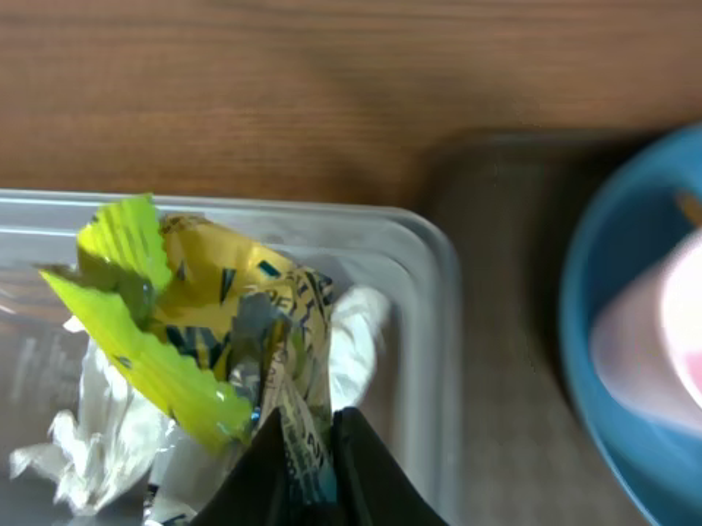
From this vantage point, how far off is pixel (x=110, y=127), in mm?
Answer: 294 mm, roughly.
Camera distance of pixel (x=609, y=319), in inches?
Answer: Maybe 8.2 in.
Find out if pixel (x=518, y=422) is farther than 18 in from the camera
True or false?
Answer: False.
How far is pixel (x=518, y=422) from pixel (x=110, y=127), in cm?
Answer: That's roughly 29.3 cm.
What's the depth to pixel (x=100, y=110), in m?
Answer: Maybe 0.298 m.
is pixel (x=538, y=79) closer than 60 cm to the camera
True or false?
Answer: True.
